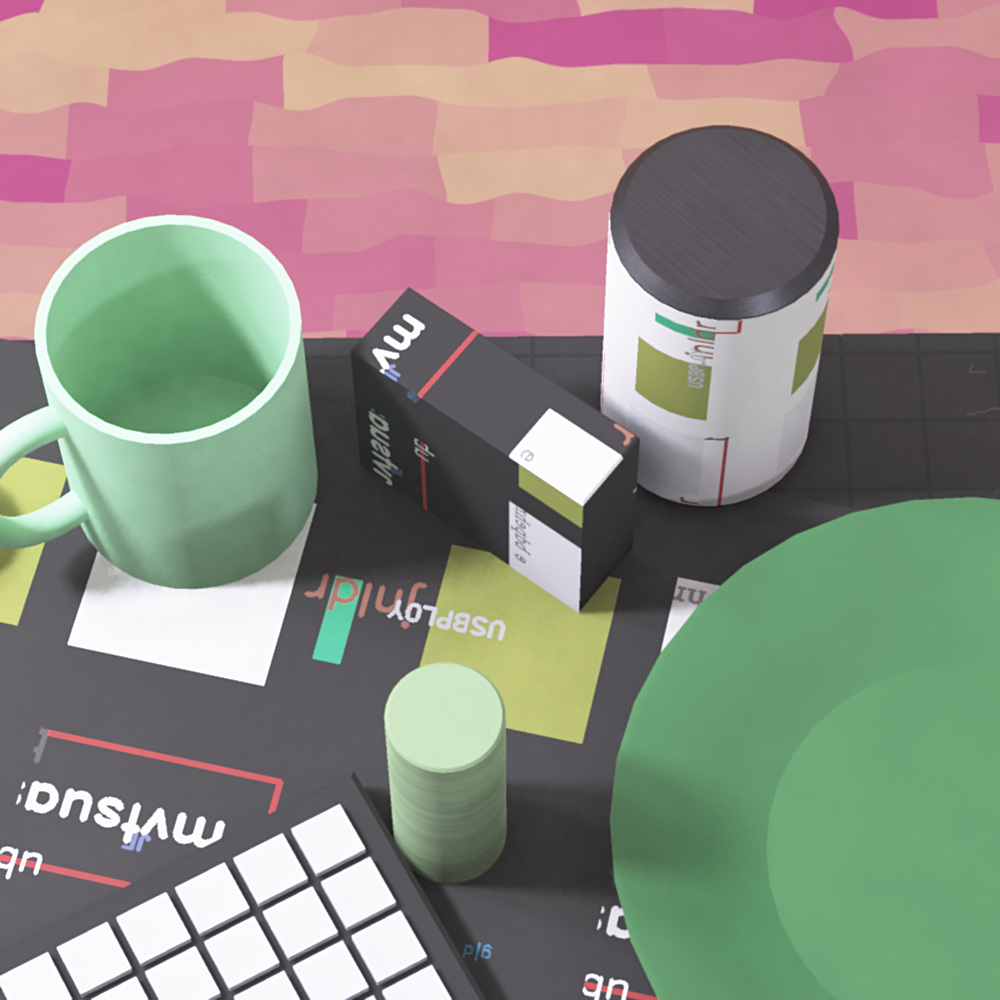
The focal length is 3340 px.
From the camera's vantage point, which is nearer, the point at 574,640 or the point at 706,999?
the point at 706,999

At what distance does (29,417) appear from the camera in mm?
971

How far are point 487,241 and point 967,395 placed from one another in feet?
2.76

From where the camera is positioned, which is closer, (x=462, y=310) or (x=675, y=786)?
(x=675, y=786)

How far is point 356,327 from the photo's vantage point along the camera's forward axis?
6.103 ft

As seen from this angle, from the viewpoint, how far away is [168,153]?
75.41 inches

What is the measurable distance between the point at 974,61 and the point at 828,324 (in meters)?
0.20

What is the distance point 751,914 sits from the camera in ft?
3.21

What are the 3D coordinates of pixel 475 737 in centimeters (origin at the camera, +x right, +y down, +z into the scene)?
(-0.7, 6.5, 92.0)

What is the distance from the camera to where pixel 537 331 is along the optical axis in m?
1.86

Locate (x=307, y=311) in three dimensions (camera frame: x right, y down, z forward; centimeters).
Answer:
(-10.7, -10.5, 186.5)

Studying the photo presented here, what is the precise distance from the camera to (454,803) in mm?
935

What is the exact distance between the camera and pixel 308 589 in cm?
103.6

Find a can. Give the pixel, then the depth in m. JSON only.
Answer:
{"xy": [717, 310], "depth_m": 0.943}

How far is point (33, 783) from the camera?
3.300 ft

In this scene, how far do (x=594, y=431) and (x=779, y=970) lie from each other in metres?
0.17

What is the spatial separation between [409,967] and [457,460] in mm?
153

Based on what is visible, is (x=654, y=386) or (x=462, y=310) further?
(x=462, y=310)
